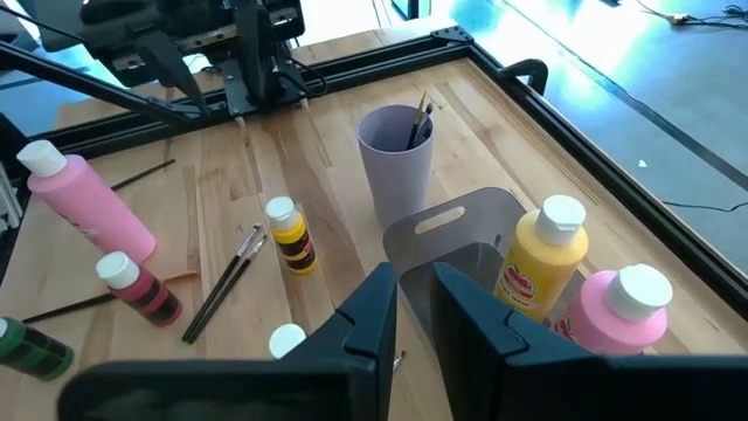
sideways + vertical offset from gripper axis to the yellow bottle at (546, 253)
10.0 cm to the right, 6.0 cm down
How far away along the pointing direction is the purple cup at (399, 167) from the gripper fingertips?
about 25.3 cm
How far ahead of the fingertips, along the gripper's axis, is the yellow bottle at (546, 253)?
about 13.2 cm
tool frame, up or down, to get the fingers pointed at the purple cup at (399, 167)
down
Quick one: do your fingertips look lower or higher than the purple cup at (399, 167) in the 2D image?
lower
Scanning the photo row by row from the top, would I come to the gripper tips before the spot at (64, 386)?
yes
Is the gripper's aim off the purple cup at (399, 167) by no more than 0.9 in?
no
